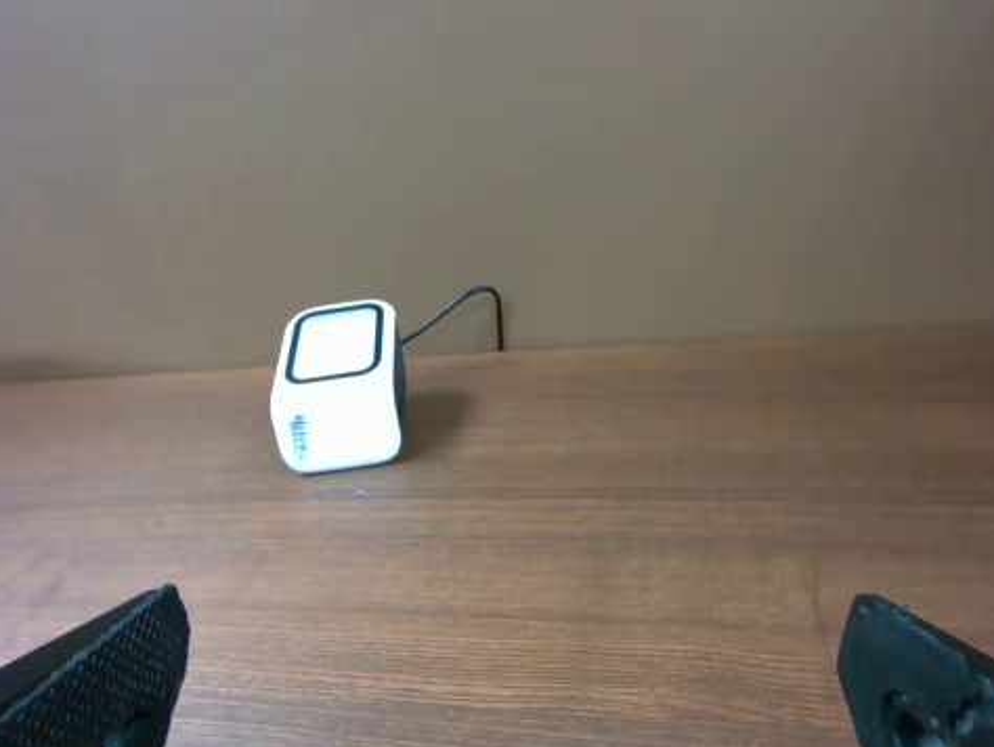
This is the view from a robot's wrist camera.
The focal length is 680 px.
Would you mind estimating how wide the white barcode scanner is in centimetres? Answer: 9.3
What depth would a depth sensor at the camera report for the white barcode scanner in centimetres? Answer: 47.5
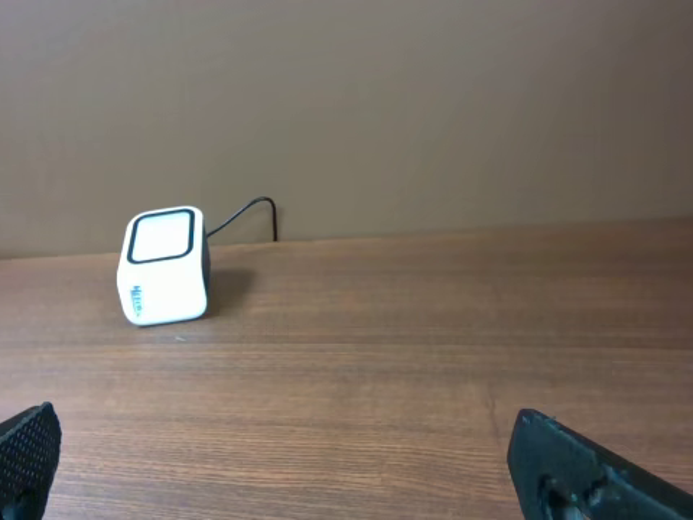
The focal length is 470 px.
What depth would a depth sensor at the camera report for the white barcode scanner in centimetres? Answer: 47.5
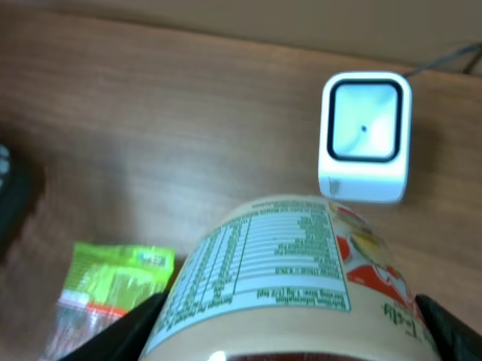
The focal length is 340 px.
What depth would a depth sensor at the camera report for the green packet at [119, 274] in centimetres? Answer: 39.1
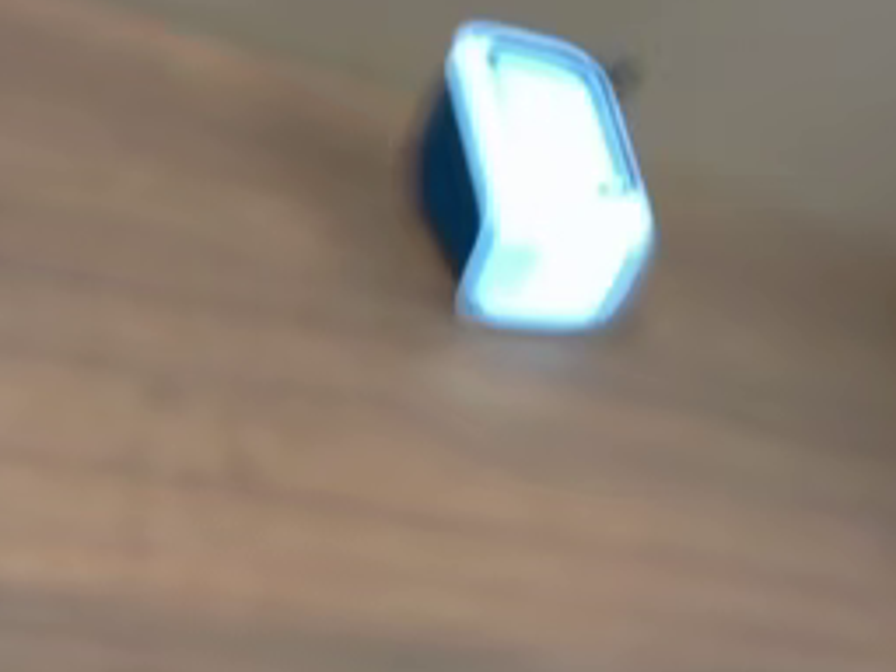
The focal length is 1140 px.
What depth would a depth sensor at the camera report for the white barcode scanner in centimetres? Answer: 51.4
